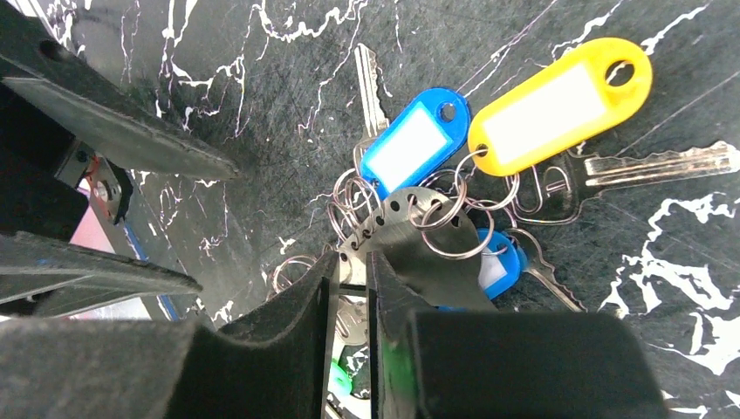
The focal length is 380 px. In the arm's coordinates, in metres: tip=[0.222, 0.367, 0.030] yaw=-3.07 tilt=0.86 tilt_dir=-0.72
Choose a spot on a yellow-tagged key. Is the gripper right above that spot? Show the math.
Yellow-tagged key: pixel (566, 105)
Where the gripper would land: (373, 247)
Gap right in the picture ≈ 0.068 m
Gap up in the picture ≈ 0.058 m
Picture right, in the arm's axes = (cos(yaw), sin(yaw)) = (cos(-3.07), sin(-3.07)) = (-0.997, -0.072)
Picture up, in the arm's axes = (-sin(yaw), cos(yaw)) = (0.072, -0.997)
Move = gap right · picture right + gap up · picture up = 0.068 · (-0.997, -0.072) + 0.058 · (0.072, -0.997) = (-0.064, -0.063) m
Goal = tip + move = (0.222, 0.367) + (-0.064, -0.063) = (0.158, 0.304) m
Length of the move = √((-0.064)² + (-0.063)²) = 0.090 m
Lined up (within 0.02 m)? 0.090 ≥ 0.02, so no
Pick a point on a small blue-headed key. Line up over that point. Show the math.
Small blue-headed key: pixel (425, 135)
Where the gripper would land: (373, 247)
Gap right in the picture ≈ 0.027 m
Gap up in the picture ≈ 0.048 m
Picture right, in the arm's axes = (cos(yaw), sin(yaw)) = (cos(-3.07), sin(-3.07)) = (-0.997, -0.072)
Picture up, in the arm's axes = (-sin(yaw), cos(yaw)) = (0.072, -0.997)
Move = gap right · picture right + gap up · picture up = 0.027 · (-0.997, -0.072) + 0.048 · (0.072, -0.997) = (-0.023, -0.050) m
Goal = tip + move = (0.222, 0.367) + (-0.023, -0.050) = (0.199, 0.317) m
Length of the move = √((-0.023)² + (-0.050)²) = 0.055 m
Lined up to begin with (within 0.02 m)? 0.055 ≥ 0.02, so no
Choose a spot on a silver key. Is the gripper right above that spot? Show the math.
Silver key: pixel (540, 270)
Where the gripper would land: (373, 247)
Gap right in the picture ≈ 0.066 m
Gap up in the picture ≈ 0.008 m (measured parallel to the ground, though from here the point appears below the landing spot)
Picture right, in the arm's axes = (cos(yaw), sin(yaw)) = (cos(-3.07), sin(-3.07)) = (-0.997, -0.072)
Picture up, in the arm's axes = (-sin(yaw), cos(yaw)) = (0.072, -0.997)
Move = gap right · picture right + gap up · picture up = 0.066 · (-0.997, -0.072) + 0.008 · (0.072, -0.997) = (-0.065, -0.013) m
Goal = tip + move = (0.222, 0.367) + (-0.065, -0.013) = (0.157, 0.354) m
Length of the move = √((-0.065)² + (-0.013)²) = 0.066 m
Lined up (within 0.02 m)? 0.066 ≥ 0.02, so no
